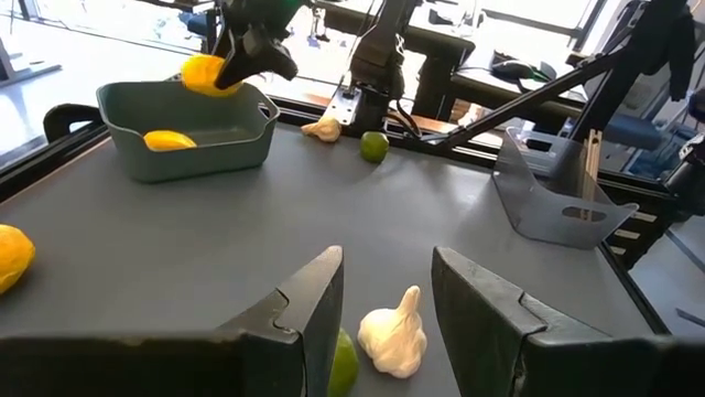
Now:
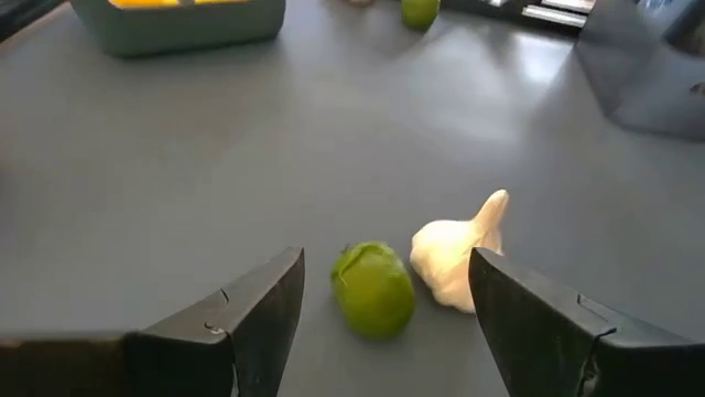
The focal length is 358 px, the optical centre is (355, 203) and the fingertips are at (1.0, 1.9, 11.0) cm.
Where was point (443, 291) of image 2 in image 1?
[380, 360]
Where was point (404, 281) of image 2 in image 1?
[350, 350]
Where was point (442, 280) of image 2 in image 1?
[379, 351]
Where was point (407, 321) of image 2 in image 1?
[353, 382]
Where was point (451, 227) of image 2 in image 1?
[386, 312]
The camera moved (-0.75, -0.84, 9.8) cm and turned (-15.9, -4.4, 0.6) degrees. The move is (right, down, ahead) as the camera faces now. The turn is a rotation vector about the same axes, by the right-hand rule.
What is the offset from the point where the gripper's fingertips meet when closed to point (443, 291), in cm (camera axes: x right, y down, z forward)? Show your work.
In image 1: (380, 360)
Lens distortion: small
With the camera's turn undone = (380, 360) rotated by (15.9, 4.4, -0.6) degrees = (406, 252)
Parallax in y = 252 − 291 = -39 px
Pixels from centre = 252 − 203 = 49 px
Depth = (focal length × move down − pixels from centre × move ahead) ÷ parallax = (358 × (-0.84) − 49 × 9.8) ÷ (-39) = (-300.72 − 480.2) ÷ (-39) = -780.92 ÷ (-39) = 20.0 cm
Right of the camera = (x − centre x) × depth ÷ focal length = (443 − 355) × 20.0 ÷ 358 = 4.9 cm
Down from the camera = (y − centre y) × depth ÷ focal length = (291 − 203) × 20.0 ÷ 358 = 4.9 cm
From the fingertips = (right, down, depth) − fingertips = (4.9, 4.9, 20.0) − (1.0, 1.9, 11.0) = (3.9, 3.0, 9.0) cm
Between the fingers? no
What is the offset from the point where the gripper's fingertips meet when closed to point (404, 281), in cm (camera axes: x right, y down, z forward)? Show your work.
In image 1: (350, 350)
Lens distortion: small
With the camera's turn undone = (350, 350) rotated by (15.9, 4.4, -0.6) degrees = (378, 243)
Parallax in y = 243 − 281 = -38 px
Pixels from centre = 243 − 203 = 40 px
Depth = (focal length × move down − pixels from centre × move ahead) ÷ parallax = (358 × (-0.84) − 40 × 9.8) ÷ (-38) = (-300.72 − 392) ÷ (-38) = -692.72 ÷ (-38) = 18.2 cm
Right of the camera = (x − centre x) × depth ÷ focal length = (404 − 355) × 18.2 ÷ 358 = 2.5 cm
Down from the camera = (y − centre y) × depth ÷ focal length = (281 − 203) × 18.2 ÷ 358 = 4.0 cm
From the fingertips = (right, down, depth) − fingertips = (2.5, 4.0, 18.2) − (1.0, 1.9, 11.0) = (1.5, 2.1, 7.2) cm
Between the fingers? no
